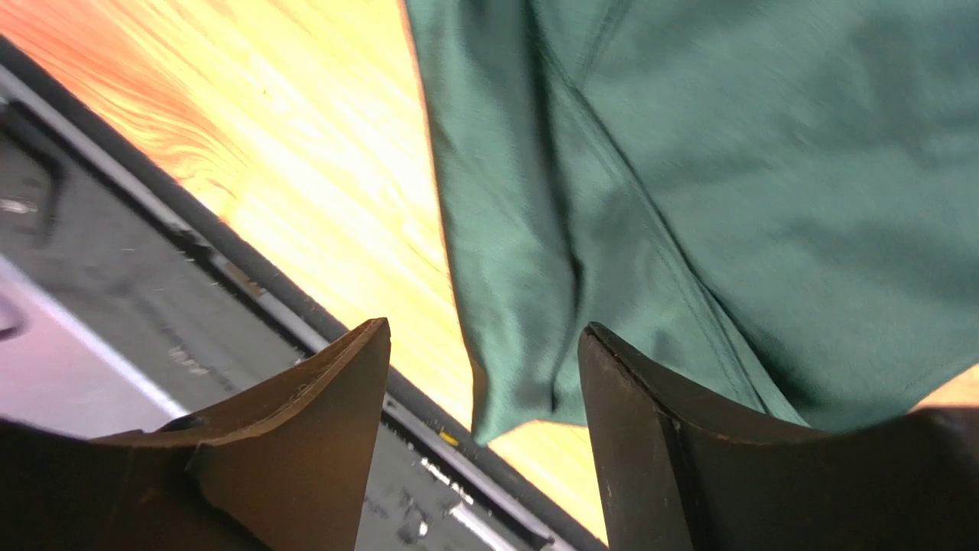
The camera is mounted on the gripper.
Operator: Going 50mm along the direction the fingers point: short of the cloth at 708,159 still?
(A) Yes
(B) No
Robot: A
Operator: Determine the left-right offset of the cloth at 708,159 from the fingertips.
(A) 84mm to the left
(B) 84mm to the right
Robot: B
